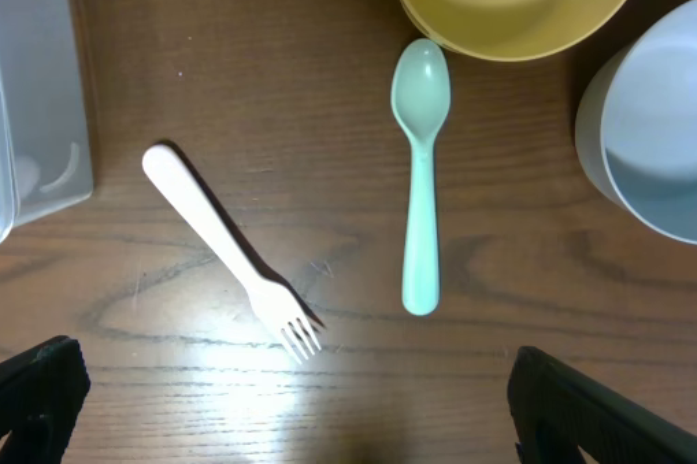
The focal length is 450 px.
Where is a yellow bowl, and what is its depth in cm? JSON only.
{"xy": [508, 17], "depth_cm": 24.5}
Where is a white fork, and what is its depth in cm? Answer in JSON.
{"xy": [277, 308], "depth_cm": 28.1}
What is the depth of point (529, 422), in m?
0.087
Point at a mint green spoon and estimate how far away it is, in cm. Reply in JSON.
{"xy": [421, 82], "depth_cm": 24.9}
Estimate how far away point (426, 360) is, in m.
0.283
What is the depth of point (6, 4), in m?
0.195
